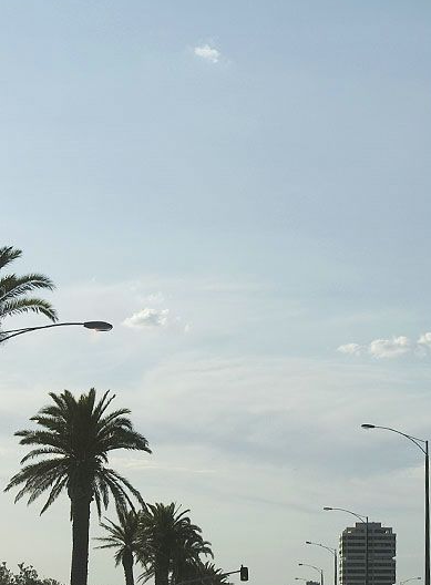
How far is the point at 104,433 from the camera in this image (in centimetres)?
5158

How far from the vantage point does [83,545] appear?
5001 cm

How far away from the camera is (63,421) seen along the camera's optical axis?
170 ft

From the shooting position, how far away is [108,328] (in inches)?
1360

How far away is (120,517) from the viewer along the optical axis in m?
55.6

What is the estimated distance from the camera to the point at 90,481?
51.1m

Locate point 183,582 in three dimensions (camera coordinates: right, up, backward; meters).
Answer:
(-2.01, -18.05, -79.14)

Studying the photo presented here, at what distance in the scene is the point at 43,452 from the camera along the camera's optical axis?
5157 centimetres

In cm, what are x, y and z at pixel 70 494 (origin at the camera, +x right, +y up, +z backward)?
(-579, -806, -5090)

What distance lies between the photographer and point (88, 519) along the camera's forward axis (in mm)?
51238

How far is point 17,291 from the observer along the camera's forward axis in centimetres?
4215
